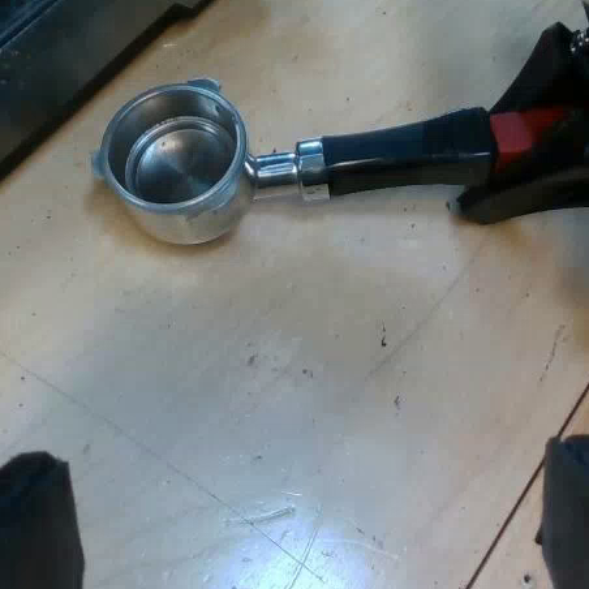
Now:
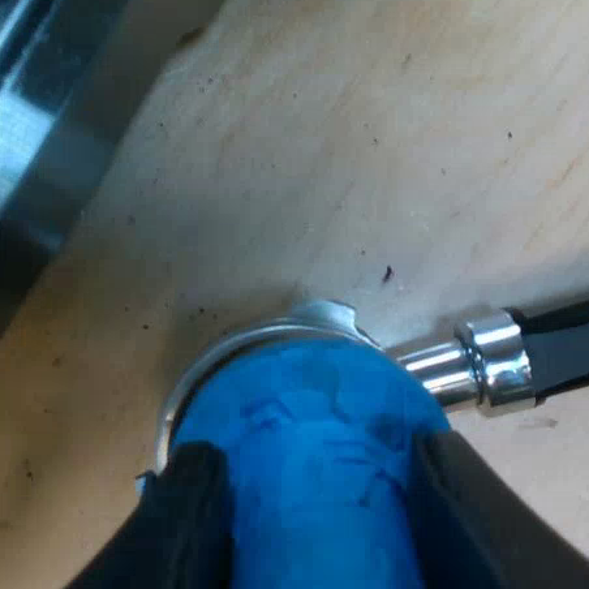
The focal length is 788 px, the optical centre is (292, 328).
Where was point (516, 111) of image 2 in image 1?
[353, 89]
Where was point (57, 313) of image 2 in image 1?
[83, 141]
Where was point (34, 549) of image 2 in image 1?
[43, 255]
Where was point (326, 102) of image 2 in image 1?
[249, 70]
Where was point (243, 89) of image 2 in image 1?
[204, 58]
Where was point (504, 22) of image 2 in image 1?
[349, 51]
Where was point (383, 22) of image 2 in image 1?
[284, 41]
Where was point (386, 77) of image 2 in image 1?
[283, 64]
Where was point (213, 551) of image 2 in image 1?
on the gripper
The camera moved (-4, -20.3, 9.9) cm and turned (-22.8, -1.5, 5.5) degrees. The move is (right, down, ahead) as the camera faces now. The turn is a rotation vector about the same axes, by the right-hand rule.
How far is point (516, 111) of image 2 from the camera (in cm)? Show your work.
Same point in image 1: (353, 89)
Lens distortion: small
Corrected for the turn = (353, 89) rotated by (22.8, 1.5, -5.5) degrees = (345, -334)
Disparity in y = -334 - 111 = -445 px
Pixels from centre = -334 - 328 = -662 px
Depth = (focal length * move down - pixels from centre * move ahead) / disparity = (788 * (-20.3) - (-662) * 9.9) / (-445) = (-15996.4 - (-6553.8)) / (-445) = -9442.6 / (-445) = 21.2 cm
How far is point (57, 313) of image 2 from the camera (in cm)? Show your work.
Same point in image 1: (83, 141)
Lens distortion: small
Corrected for the turn = (83, 141) rotated by (22.8, 1.5, -5.5) degrees = (29, -217)
Disparity in y = -217 - 313 = -530 px
Pixels from centre = -217 - 328 = -545 px
Depth = (focal length * move down - pixels from centre * move ahead) / disparity = (788 * (-20.3) - (-545) * 9.9) / (-530) = (-15996.4 - (-5395.5)) / (-530) = -10600.9 / (-530) = 20.0 cm
